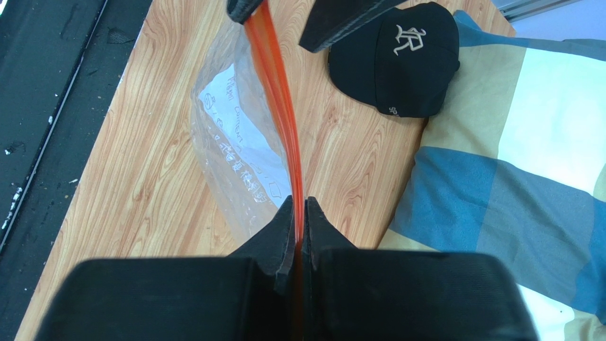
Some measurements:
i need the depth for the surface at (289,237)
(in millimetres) The distance from the camera to the surface at (289,237) is 95 millimetres.
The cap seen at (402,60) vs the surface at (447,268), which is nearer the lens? When the cap seen at (402,60) and the surface at (447,268) are compared by distance to the camera, the closer is the surface at (447,268).
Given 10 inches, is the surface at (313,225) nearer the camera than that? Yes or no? Yes.
